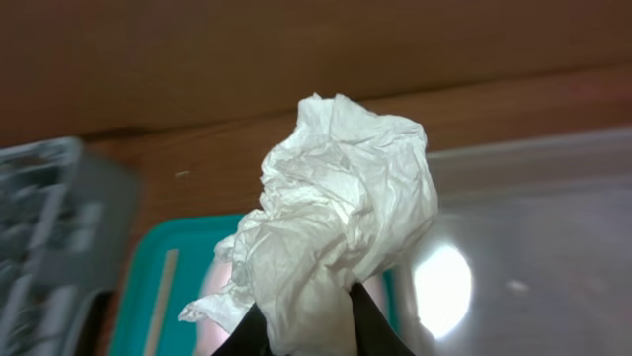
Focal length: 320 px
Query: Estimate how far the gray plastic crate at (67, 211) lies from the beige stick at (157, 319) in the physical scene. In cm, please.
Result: 15.8 centimetres
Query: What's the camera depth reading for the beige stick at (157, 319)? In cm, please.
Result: 35.7 centimetres
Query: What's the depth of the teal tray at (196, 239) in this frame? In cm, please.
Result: 39.2 centimetres
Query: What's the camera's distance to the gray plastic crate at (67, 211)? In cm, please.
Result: 35.6 centimetres
